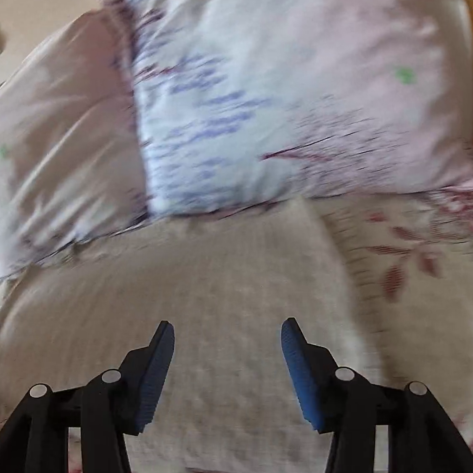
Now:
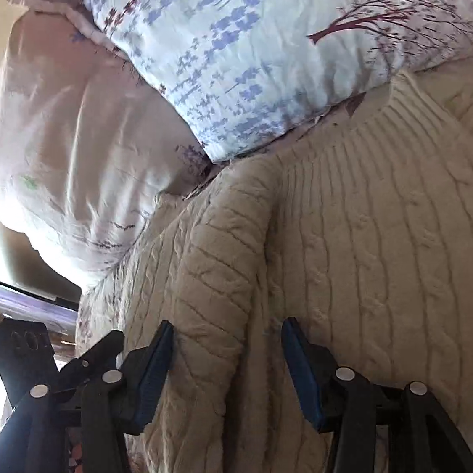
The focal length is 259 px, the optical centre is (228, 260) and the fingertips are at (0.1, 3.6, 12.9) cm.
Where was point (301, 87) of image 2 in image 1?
[241, 183]
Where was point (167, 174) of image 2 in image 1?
[112, 207]
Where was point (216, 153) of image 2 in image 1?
[157, 207]
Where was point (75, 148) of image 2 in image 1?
[57, 148]
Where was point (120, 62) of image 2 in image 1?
[126, 103]
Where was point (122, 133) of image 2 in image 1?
[98, 157]
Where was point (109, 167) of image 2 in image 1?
[73, 178]
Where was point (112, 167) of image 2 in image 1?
[75, 179]
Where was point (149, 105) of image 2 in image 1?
[128, 147]
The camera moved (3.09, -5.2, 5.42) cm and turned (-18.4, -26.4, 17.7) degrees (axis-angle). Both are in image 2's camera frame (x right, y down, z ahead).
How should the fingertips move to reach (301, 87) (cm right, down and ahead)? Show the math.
Same point in image 1: (241, 183)
Lens distortion: too large to triangulate
Depth ~ 13.7 cm
Right of the camera ~ 4.8 cm
Down from the camera ~ -11.4 cm
From the fingertips = (right, down, depth) - fingertips = (4.8, -11.4, 13.7) - (0.1, 3.6, 12.9) = (4.7, -15.0, 0.8) cm
Between the fingers? no
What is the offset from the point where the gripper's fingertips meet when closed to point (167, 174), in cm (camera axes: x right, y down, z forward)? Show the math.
Same point in image 1: (112, 207)
Lens distortion: too large to triangulate
Depth ~ 26.8 cm
Right of the camera ~ -6.6 cm
Down from the camera ~ -9.4 cm
From the fingertips = (right, down, depth) - fingertips = (-6.6, -9.4, 26.8) - (0.1, 3.6, 12.9) = (-6.7, -13.0, 13.9) cm
Between the fingers? no
